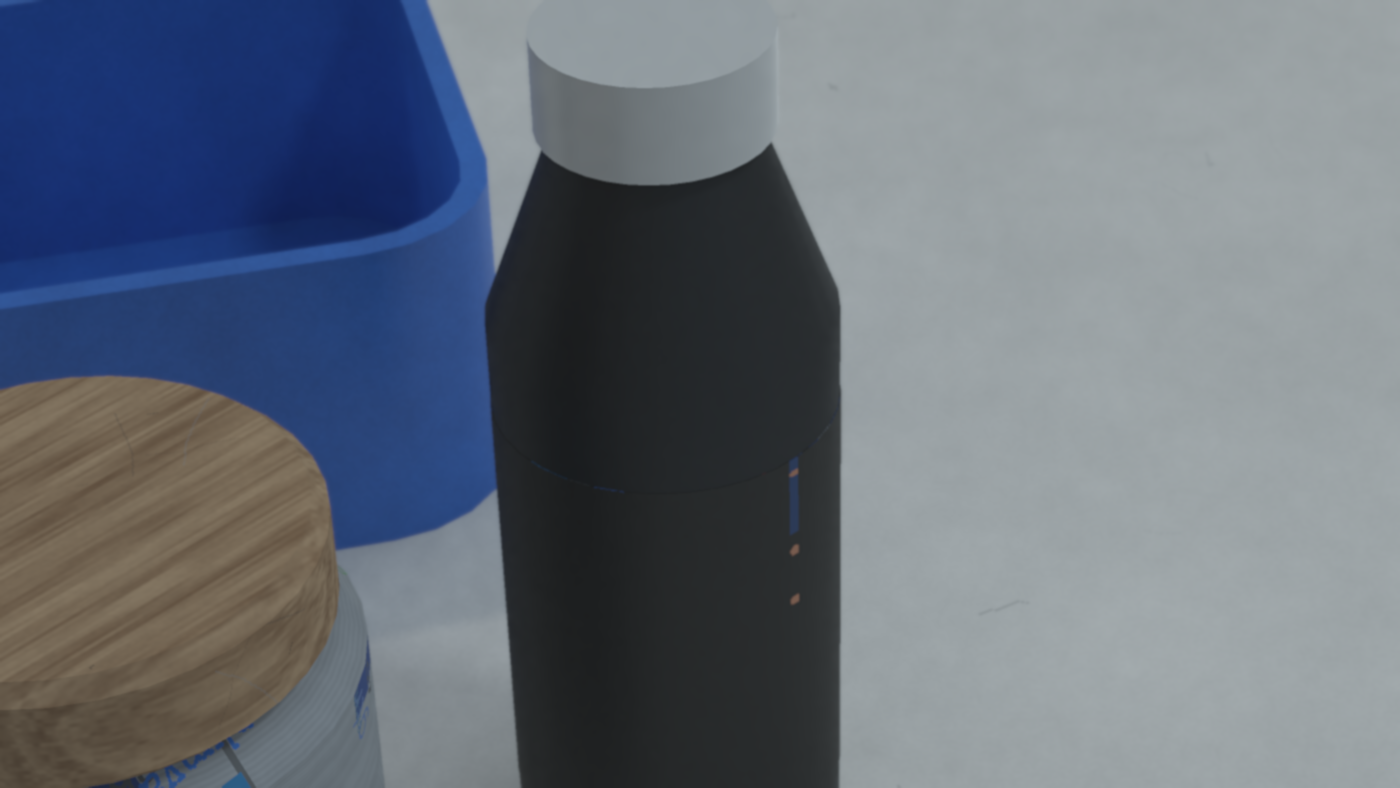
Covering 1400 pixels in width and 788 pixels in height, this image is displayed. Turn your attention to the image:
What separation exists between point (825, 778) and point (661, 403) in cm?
7.6

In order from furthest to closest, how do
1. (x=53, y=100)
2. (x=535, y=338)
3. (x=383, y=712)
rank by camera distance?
(x=53, y=100), (x=383, y=712), (x=535, y=338)

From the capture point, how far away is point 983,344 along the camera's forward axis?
53.8 centimetres

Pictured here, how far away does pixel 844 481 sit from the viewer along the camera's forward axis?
506 millimetres

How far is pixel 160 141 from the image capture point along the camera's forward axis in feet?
1.823

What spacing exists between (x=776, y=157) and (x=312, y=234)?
0.690 feet

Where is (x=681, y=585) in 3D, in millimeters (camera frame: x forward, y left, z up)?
(383, 2, -24)

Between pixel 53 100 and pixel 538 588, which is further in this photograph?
pixel 53 100

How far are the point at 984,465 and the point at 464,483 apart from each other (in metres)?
0.086

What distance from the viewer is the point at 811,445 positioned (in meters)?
0.382

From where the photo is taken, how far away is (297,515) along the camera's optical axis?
332 millimetres

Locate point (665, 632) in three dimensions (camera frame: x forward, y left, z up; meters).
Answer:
(0.387, 0.004, -0.030)

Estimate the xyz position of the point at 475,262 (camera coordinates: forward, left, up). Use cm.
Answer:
(48.0, 3.5, 2.1)

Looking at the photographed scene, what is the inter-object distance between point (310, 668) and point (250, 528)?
0.017 m

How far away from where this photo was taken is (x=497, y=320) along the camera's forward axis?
379mm

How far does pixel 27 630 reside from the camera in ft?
1.040

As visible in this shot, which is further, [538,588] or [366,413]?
[366,413]

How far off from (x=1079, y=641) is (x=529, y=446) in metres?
0.124

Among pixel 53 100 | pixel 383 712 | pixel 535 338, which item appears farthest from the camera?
pixel 53 100

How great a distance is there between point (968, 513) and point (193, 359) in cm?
12.7

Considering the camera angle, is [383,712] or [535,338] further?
[383,712]

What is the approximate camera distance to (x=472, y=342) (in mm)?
486

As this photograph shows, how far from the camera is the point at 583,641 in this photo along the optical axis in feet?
1.286
